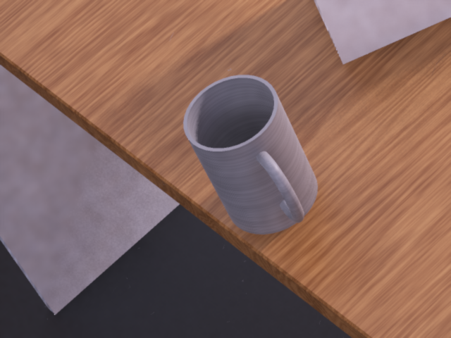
The distance from the camera to the mug at 258,167 is 1.40 m.
The mug at 258,167 and the spot at pixel 313,191 sit about 0.08 m from each other.
The estimated depth of the spot at pixel 405,294 from the camera is 1.38 m.
Relative to the camera, the spot at pixel 209,130 sits at a depth of 1.45 m.
